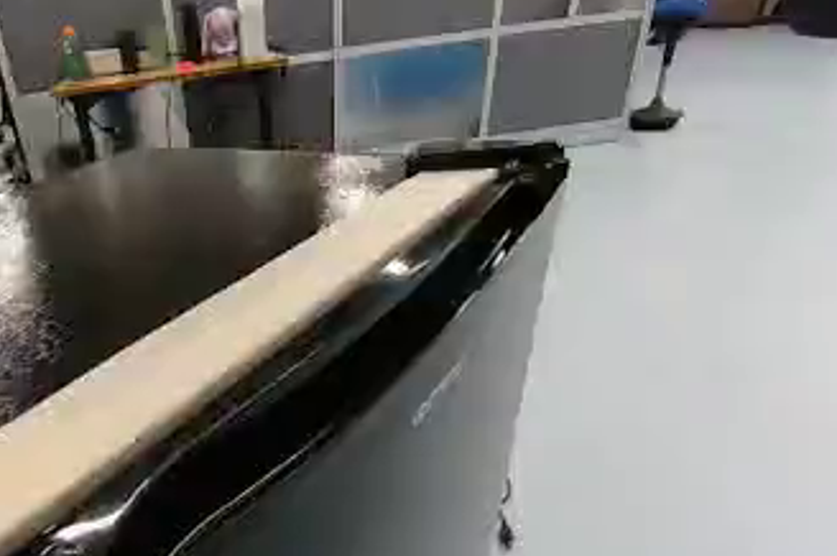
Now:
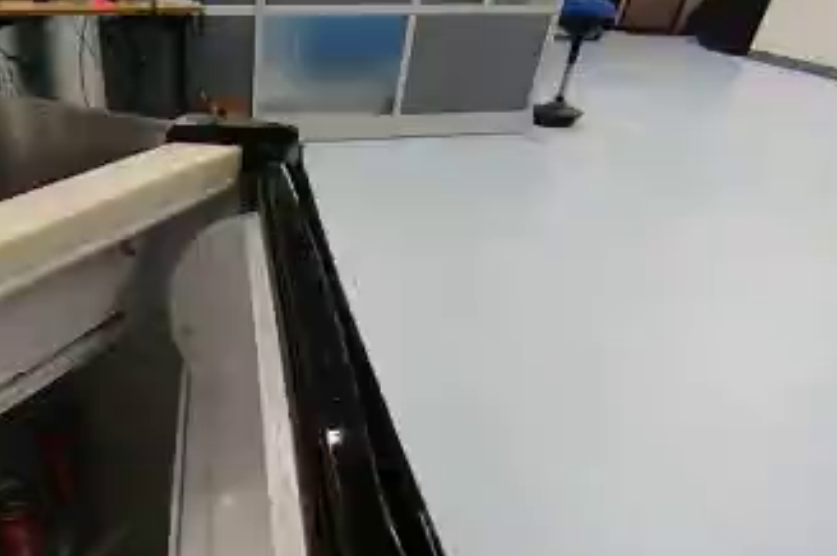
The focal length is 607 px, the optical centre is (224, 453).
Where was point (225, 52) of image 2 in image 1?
[305, 98]
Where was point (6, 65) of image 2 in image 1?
[101, 136]
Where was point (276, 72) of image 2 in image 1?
[357, 111]
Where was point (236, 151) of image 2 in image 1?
[491, 174]
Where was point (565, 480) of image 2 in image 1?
[758, 507]
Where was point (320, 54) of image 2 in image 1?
[400, 88]
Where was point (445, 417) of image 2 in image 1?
[601, 443]
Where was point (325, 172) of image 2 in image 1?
hidden
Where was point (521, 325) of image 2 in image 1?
[666, 338]
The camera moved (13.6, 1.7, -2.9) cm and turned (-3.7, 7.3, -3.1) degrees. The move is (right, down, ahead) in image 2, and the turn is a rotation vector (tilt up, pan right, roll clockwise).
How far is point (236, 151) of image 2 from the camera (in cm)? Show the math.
In image 1: (491, 174)
Lens distortion: small
Without the rotation = (491, 174) rotated by (3.7, -7.3, 3.1) degrees = (425, 153)
Shift in x = 425 - 236 = 189 px
Pixels from centre = 425 - 224 = 201 px
Depth = (focal length * move right - pixels from centre * move ahead) / shift = (607 * 13.6 - 201 * (-2.9)) / 189 = (8255.2 - (-582.9)) / 189 = 8838.1 / 189 = 46.8 cm
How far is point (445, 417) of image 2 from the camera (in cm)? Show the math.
In image 1: (601, 443)
Lens distortion: small
Without the rotation = (601, 443) rotated by (3.7, -7.3, 3.1) degrees = (503, 423)
Shift in x = 503 - 445 = 58 px
Pixels from centre = 503 - 224 = 279 px
Depth = (focal length * move right - pixels from centre * move ahead) / shift = (607 * 13.6 - 279 * (-2.9)) / 58 = (8255.2 - (-809.1)) / 58 = 9064.3 / 58 = 156.3 cm
